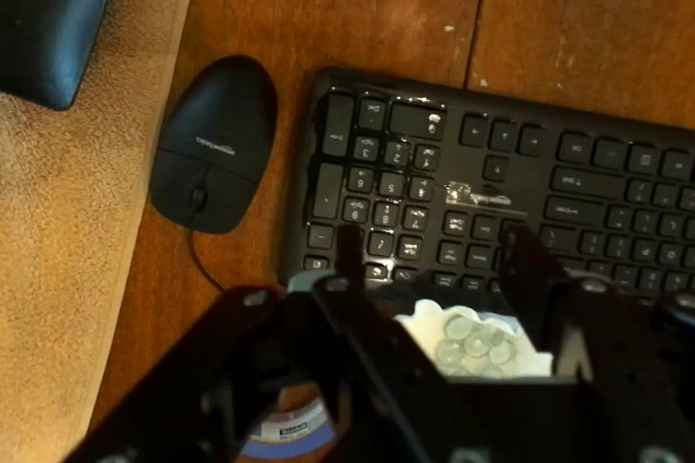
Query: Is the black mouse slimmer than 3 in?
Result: Yes.
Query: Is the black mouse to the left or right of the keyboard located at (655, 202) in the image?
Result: Left.
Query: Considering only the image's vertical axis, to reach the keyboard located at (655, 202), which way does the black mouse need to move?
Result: Down.
